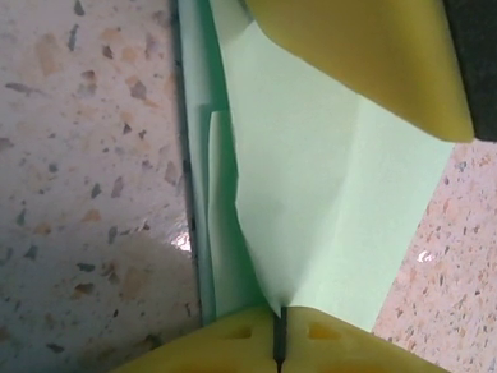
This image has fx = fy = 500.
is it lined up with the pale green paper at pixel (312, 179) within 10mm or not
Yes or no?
No
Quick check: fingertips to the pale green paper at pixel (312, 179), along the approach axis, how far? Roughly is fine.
18mm
